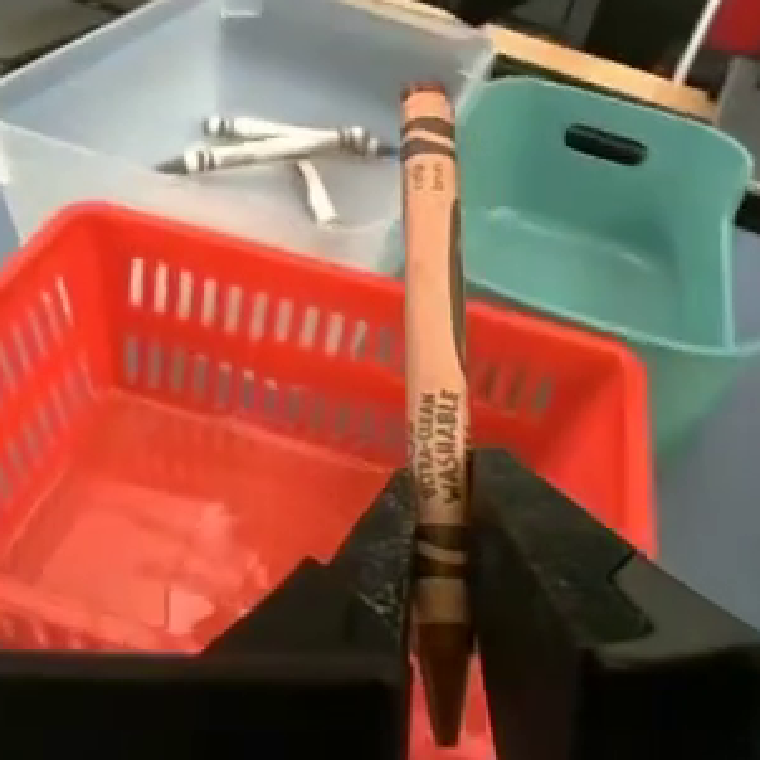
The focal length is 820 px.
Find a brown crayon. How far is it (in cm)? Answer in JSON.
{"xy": [434, 298], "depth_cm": 11.2}
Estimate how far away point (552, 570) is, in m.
0.071
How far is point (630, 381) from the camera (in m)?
0.190
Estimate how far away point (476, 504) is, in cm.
8.8
